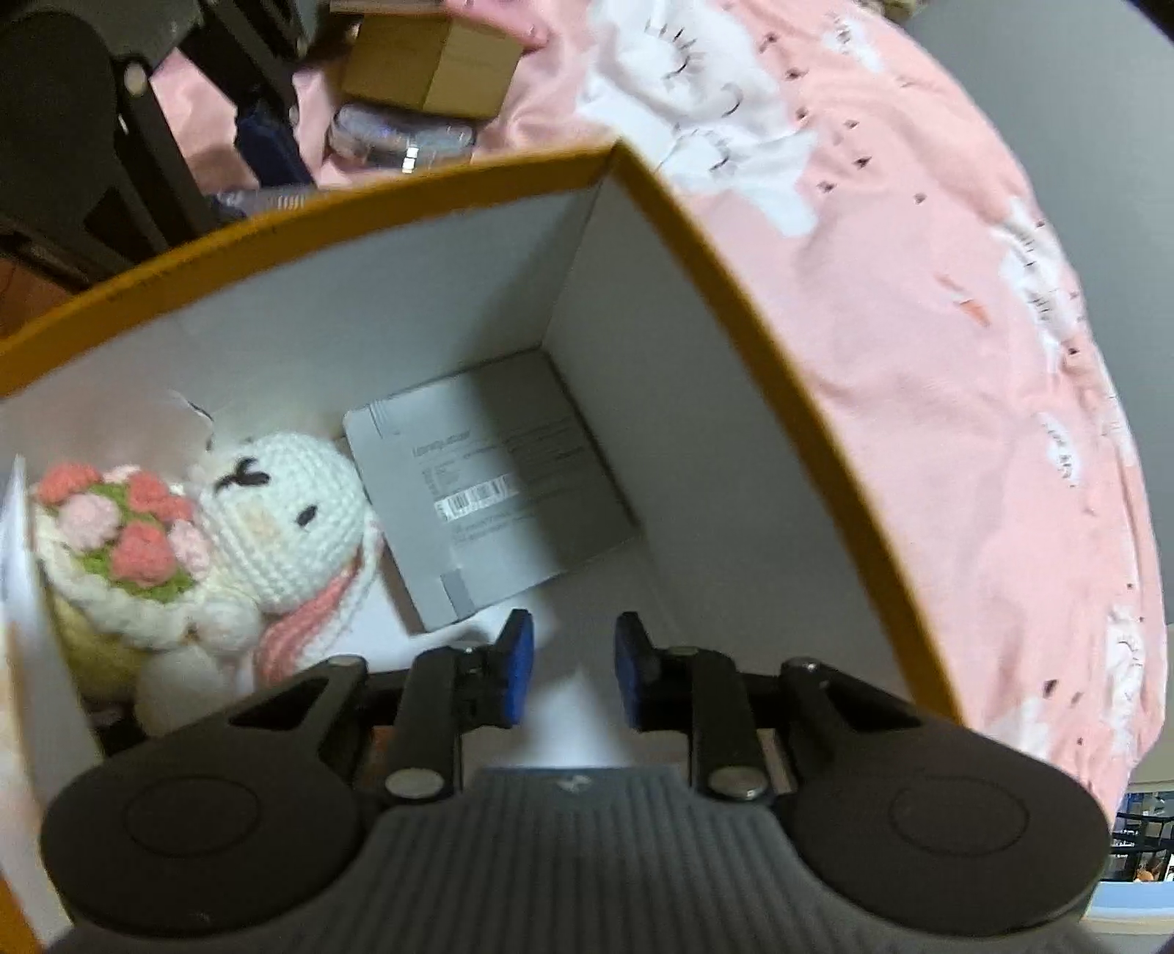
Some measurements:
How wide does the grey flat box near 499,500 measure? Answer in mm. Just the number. 74
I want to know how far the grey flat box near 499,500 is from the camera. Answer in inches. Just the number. 6.8
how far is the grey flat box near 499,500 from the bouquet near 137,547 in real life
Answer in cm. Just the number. 10.7
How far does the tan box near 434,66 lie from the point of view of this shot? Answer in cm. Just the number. 17.1
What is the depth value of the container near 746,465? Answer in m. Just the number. 0.129
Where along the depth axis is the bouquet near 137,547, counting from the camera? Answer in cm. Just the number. 9.5
